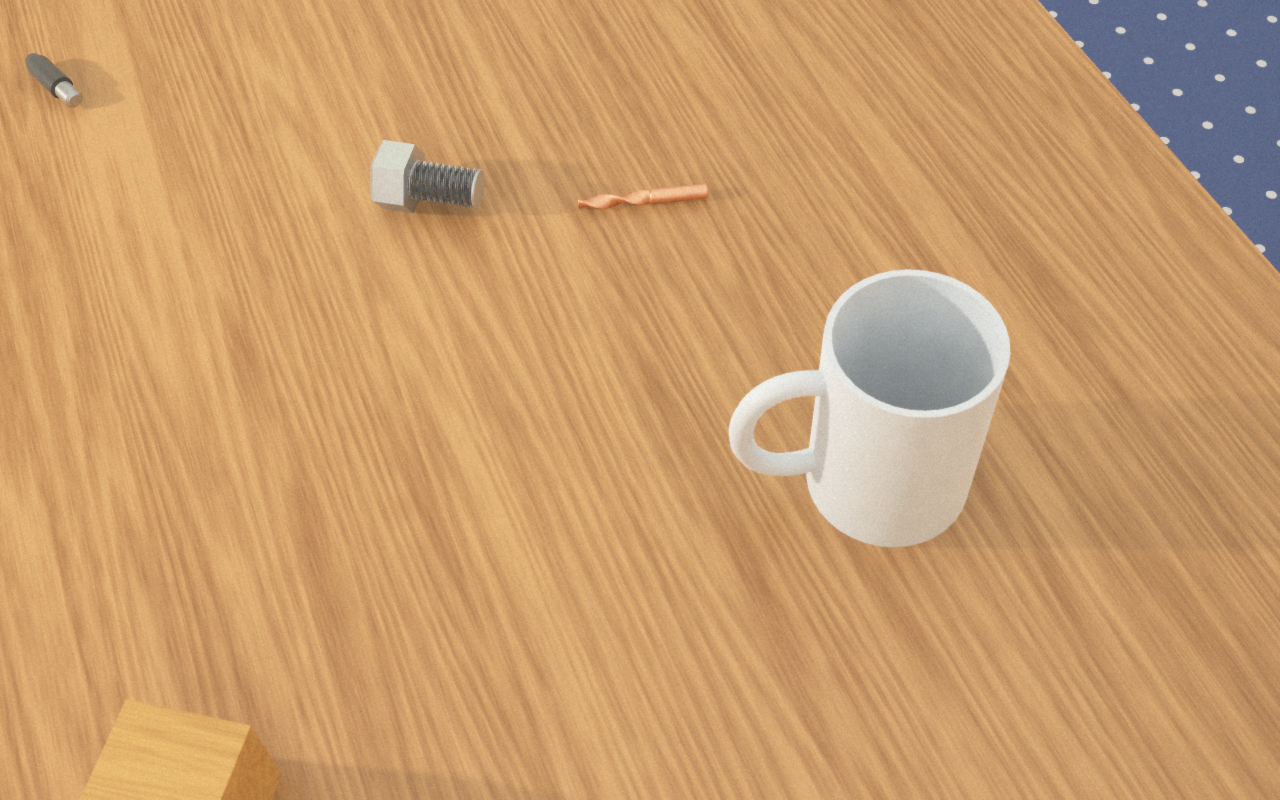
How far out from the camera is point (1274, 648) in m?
0.582

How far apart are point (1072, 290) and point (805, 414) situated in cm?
14.9

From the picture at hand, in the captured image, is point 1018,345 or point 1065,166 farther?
point 1065,166

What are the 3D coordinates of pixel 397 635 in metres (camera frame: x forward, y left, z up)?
(0.596, 0.100, -0.098)

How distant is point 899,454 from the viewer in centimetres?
55.4

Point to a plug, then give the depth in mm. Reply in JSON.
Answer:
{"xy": [53, 79], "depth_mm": 774}

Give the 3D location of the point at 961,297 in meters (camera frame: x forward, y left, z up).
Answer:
(0.569, -0.127, 0.041)

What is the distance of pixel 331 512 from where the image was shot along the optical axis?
631 mm

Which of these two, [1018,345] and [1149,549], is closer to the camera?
[1149,549]

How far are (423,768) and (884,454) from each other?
0.714 feet

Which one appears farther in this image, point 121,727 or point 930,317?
point 930,317

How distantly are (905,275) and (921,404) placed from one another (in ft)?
0.283

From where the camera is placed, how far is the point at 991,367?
568mm

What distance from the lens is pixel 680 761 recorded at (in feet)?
1.845

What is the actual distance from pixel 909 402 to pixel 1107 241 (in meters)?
0.150

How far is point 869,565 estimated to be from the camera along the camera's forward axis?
0.609 meters

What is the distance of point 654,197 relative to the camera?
0.722 m

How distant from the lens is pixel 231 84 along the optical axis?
0.786m

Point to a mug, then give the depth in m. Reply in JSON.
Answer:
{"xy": [877, 444], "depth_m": 0.553}
